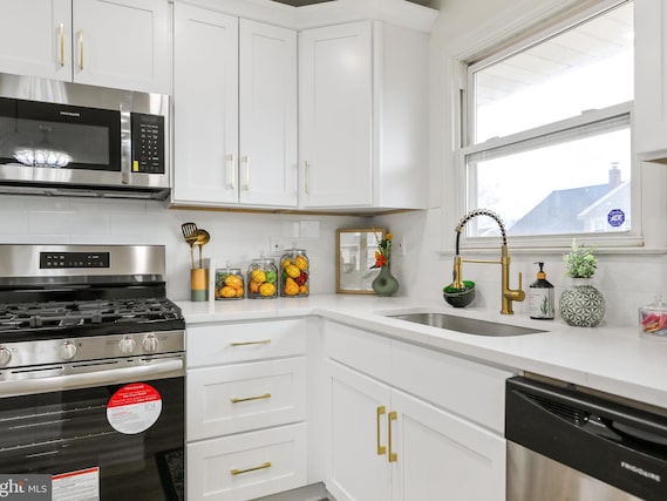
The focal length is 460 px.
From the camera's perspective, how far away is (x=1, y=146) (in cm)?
186

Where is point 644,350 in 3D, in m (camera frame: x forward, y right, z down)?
(1.15, 0.78, 0.25)

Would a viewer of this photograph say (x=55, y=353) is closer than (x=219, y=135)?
Yes

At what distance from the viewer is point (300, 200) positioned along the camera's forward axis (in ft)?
8.04

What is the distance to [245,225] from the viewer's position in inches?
103

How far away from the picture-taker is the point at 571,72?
1.80m

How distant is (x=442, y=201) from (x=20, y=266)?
201cm

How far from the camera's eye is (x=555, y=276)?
5.78ft

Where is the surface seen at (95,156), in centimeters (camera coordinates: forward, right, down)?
(200, -101, -40)

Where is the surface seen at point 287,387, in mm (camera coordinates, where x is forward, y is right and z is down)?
(2055, -202, 608)

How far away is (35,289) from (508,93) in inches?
92.0

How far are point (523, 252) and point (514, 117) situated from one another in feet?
2.08

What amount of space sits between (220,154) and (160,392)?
1127 millimetres

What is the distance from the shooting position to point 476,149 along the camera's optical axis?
219 centimetres

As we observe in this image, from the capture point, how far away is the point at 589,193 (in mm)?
1711

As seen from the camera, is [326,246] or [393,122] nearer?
[393,122]

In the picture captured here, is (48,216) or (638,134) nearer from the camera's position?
(638,134)

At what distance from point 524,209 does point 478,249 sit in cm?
27

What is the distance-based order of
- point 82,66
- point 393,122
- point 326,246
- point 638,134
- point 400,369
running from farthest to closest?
point 326,246, point 393,122, point 82,66, point 400,369, point 638,134

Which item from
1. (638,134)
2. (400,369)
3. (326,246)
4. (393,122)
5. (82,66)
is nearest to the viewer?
(638,134)

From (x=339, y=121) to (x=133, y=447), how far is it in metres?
1.71

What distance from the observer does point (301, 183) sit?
8.03ft

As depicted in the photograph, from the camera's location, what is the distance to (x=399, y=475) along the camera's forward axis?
154 cm
